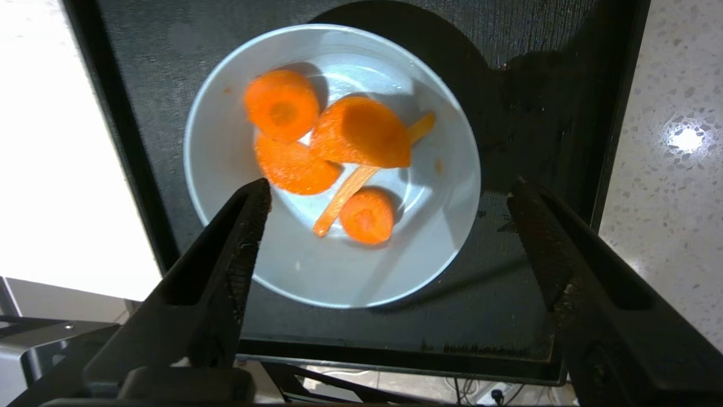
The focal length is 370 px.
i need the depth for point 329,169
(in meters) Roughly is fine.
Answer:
approx. 0.19 meters
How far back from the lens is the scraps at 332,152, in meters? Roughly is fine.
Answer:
approx. 0.18 meters
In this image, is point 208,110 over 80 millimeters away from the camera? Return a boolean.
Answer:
true
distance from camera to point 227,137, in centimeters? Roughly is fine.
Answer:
approx. 16 centimeters
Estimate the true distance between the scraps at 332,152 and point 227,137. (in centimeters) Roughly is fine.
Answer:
approx. 5 centimeters
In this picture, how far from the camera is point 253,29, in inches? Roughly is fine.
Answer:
approx. 7 inches
